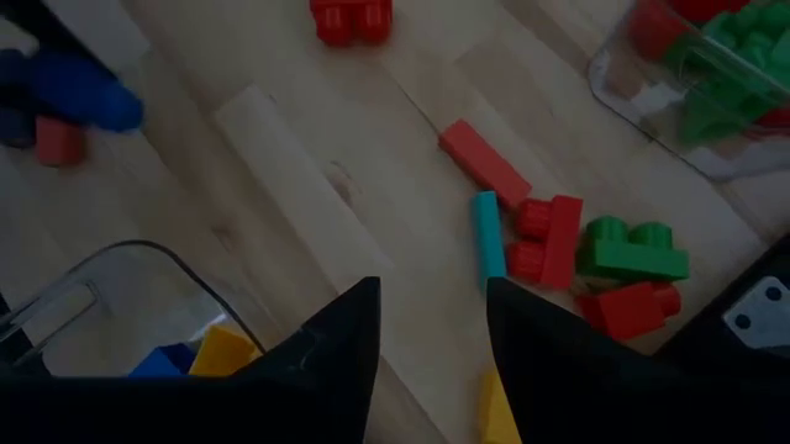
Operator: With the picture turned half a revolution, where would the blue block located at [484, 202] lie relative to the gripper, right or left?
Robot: left
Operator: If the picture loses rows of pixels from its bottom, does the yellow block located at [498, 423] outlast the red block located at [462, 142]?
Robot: no
